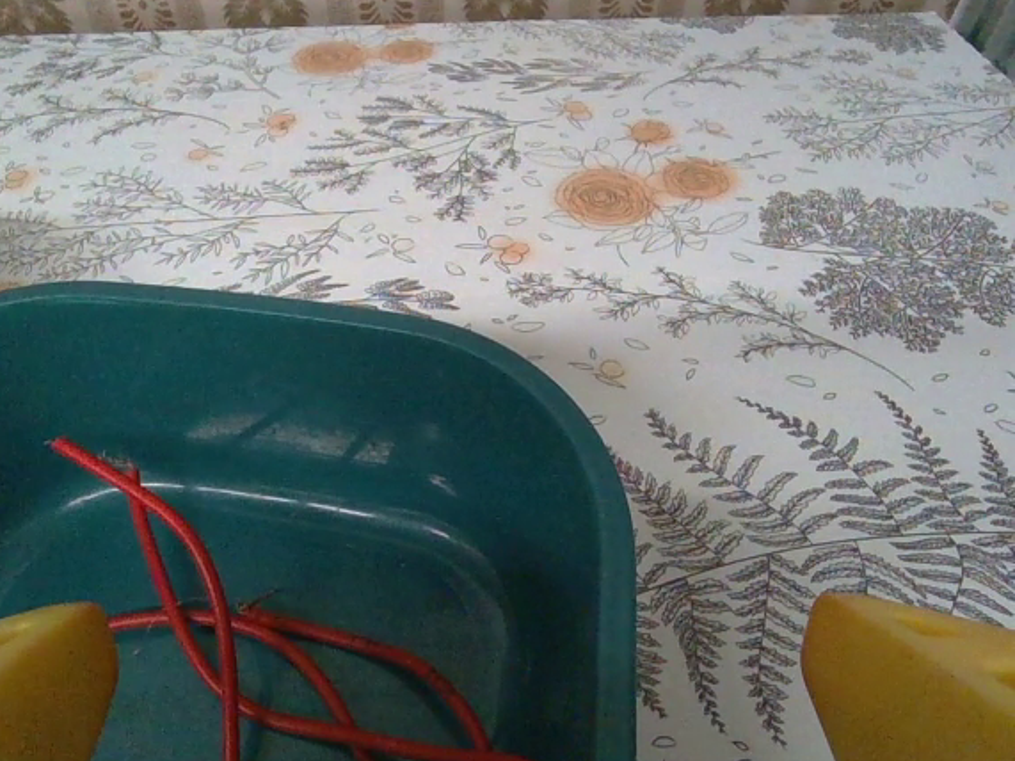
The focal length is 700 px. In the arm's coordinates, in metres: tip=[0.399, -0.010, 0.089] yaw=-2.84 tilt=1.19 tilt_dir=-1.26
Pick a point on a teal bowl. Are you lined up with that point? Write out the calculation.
Teal bowl: pixel (381, 473)
Going straight down, the gripper lands at: (466, 755)
Error right in the picture ≈ -0.019 m
Error up in the picture ≈ 0.060 m
Picture right, in the arm's axes = (cos(yaw), sin(yaw)) = (cos(-2.84), sin(-2.84)) = (-0.955, -0.297)
Picture up, in the arm's axes = (-sin(yaw), cos(yaw)) = (0.297, -0.955)
Move = error right × picture right + error up × picture up = -0.019 × (-0.955, -0.297) + 0.060 × (0.297, -0.955) = (0.036, -0.052) m
New position = tip + move = (0.399, -0.010) + (0.036, -0.052) = (0.435, -0.062) m
Length of the move = √(0.036² + (-0.052)²) = 0.063 m
Lined up (within 0.02 m)? 0.063 ≥ 0.02, so no
